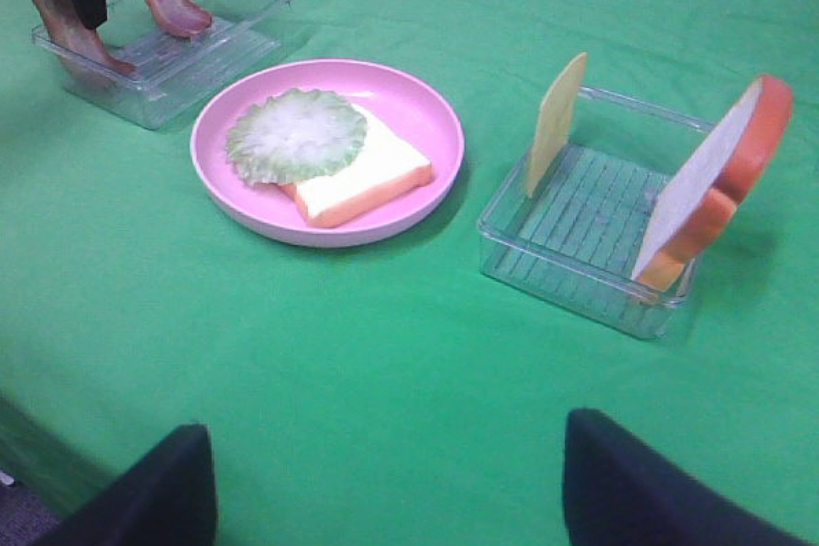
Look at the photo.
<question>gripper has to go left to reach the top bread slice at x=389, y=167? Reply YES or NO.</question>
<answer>NO.</answer>
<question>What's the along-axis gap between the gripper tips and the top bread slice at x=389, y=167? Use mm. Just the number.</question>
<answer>408</answer>
